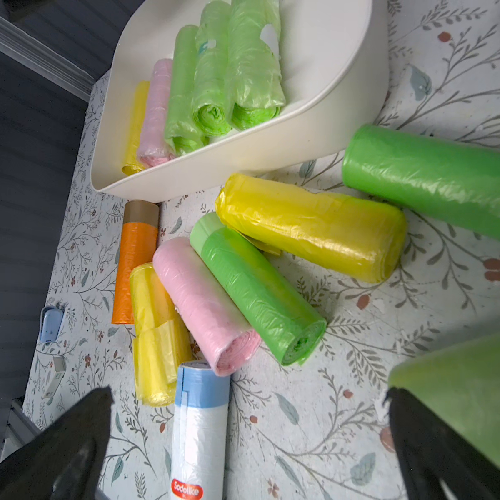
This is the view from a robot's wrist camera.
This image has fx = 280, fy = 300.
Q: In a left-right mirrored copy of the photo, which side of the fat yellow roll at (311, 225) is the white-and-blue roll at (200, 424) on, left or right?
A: Right.
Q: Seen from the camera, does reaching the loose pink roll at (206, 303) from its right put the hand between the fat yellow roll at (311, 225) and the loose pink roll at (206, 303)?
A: Yes.
